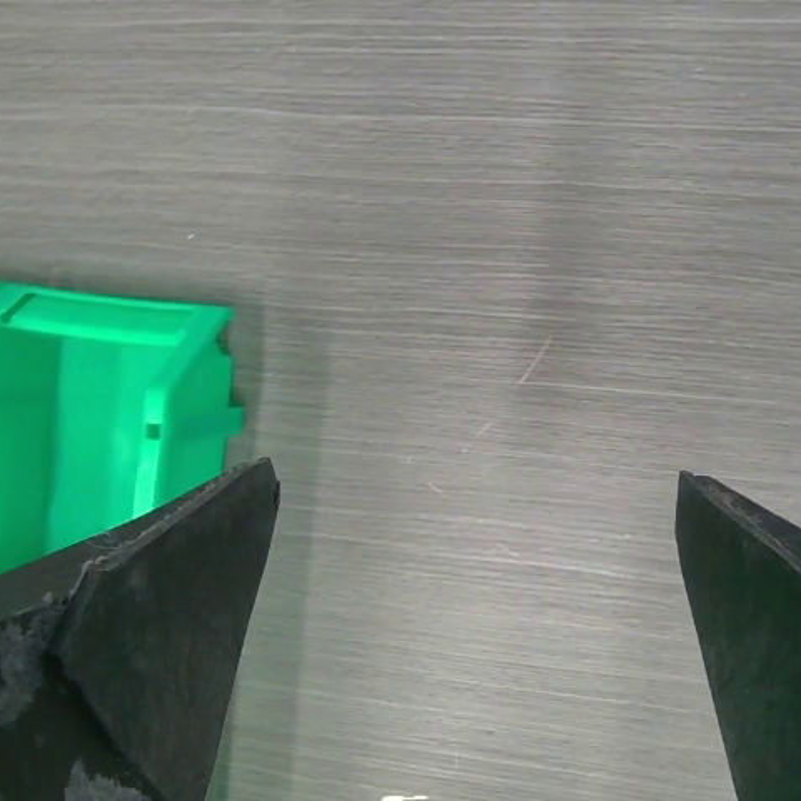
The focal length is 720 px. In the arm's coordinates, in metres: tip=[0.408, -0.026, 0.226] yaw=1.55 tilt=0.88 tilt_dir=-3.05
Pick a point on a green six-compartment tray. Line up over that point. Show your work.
Green six-compartment tray: at (2, 413)
Spot straight below the gripper: (538, 434)
Offset right in the picture ≈ -0.262 m
Offset up in the picture ≈ 0.009 m
Picture right, in the arm's axes = (cos(yaw), sin(yaw)) = (cos(1.55), sin(1.55)) = (0.021, 1.000)
Picture up, in the arm's axes = (-sin(yaw), cos(yaw)) = (-1.000, 0.021)
Move = offset right * picture right + offset up * picture up = -0.262 * (0.021, 1.000) + 0.009 * (-1.000, 0.021) = (-0.015, -0.262) m
Target = tip + move = (0.408, -0.026) + (-0.015, -0.262) = (0.393, -0.288) m
Length of the move = sqrt((-0.015)^2 + (-0.262)^2) = 0.262 m
Lined up to begin with (within 0.02 m)? 0.262 >= 0.02, so no
